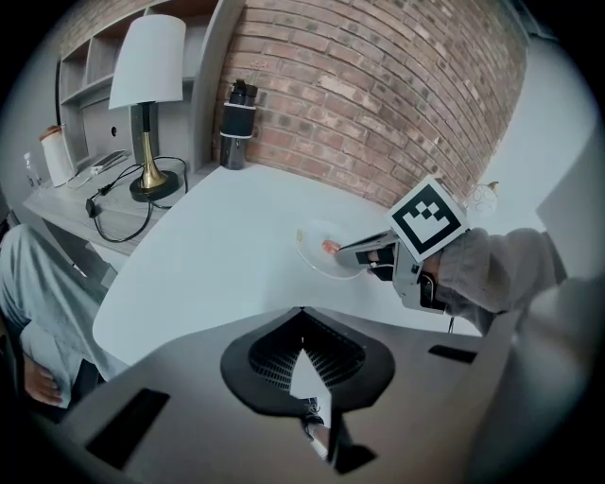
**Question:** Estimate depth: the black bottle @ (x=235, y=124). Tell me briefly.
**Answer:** Depth: 29.5 centimeters.

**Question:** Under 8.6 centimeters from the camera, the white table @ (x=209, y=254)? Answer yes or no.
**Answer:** No

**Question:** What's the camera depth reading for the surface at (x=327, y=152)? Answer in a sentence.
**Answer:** The camera is 46.9 centimeters from the surface at (x=327, y=152).

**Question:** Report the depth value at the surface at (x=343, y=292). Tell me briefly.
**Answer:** 21.3 centimeters.

